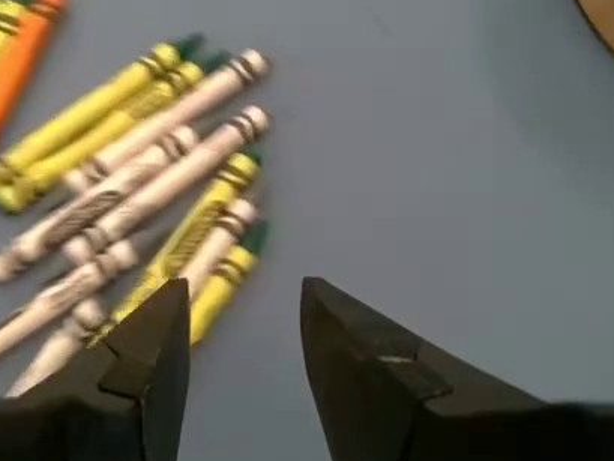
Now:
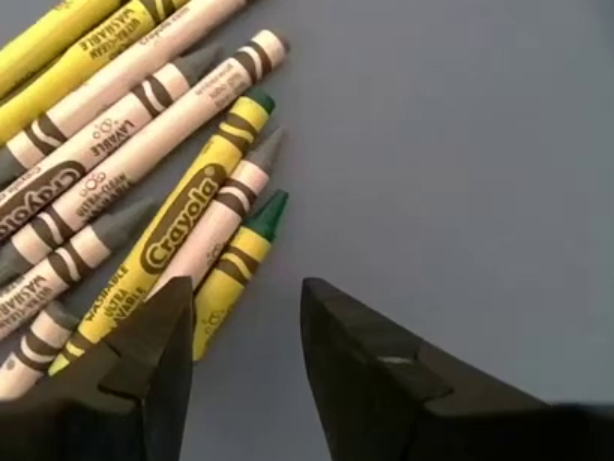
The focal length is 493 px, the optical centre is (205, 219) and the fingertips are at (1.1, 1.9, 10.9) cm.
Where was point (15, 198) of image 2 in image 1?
[68, 214]
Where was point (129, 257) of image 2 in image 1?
[152, 264]
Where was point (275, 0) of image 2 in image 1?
[264, 86]
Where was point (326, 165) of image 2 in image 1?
[299, 205]
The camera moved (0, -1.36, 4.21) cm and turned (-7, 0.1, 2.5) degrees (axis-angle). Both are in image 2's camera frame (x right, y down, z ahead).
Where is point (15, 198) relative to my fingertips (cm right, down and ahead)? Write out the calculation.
In image 1: (68, 214)
Lens distortion: small
Without the rotation = (68, 214) rotated by (7, -0.1, -2.5) degrees = (65, 159)
Shift in x = 65 - 15 = 50 px
Pixels from centre = 65 - 205 = -140 px
Depth = (focal length * move right - pixels from centre * move ahead) / shift = (493 * 0 - (-140) * 4.21) / 50 = (0 - (-589.4)) / 50 = 589.4 / 50 = 11.8 cm
Right of the camera = (x - centre x) * depth / focal length = (15 - 205) * 11.8 / 493 = -4.5 cm
Down from the camera = (y - centre y) * depth / focal length = (198 - 219) * 11.8 / 493 = -0.5 cm
From the fingertips = (right, down, depth) - fingertips = (-4.5, -0.5, 11.8) - (1.1, 1.9, 10.9) = (-5.6, -2.4, 0.9) cm
Would closing now pinch that exact spot? no
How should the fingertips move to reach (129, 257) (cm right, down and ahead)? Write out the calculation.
In image 1: (152, 264)
Lens distortion: small
Without the rotation = (152, 264) rotated by (7, -0.1, -2.5) degrees = (152, 206)
Shift in y = 206 - 257 = -51 px
Pixels from centre = 206 - 219 = -13 px
Depth = (focal length * move down - pixels from centre * move ahead) / shift = (493 * (-1.36) - (-13) * 4.21) / (-51) = (-670.48 - (-54.73)) / (-51) = -615.75 / (-51) = 12.1 cm
Right of the camera = (x - centre x) * depth / focal length = (129 - 205) * 12.1 / 493 = -1.9 cm
Down from the camera = (y - centre y) * depth / focal length = (257 - 219) * 12.1 / 493 = 0.9 cm
From the fingertips = (right, down, depth) - fingertips = (-1.9, 0.9, 12.1) - (1.1, 1.9, 10.9) = (-3.0, -1.0, 1.2) cm
Would closing now pinch that exact spot? maybe
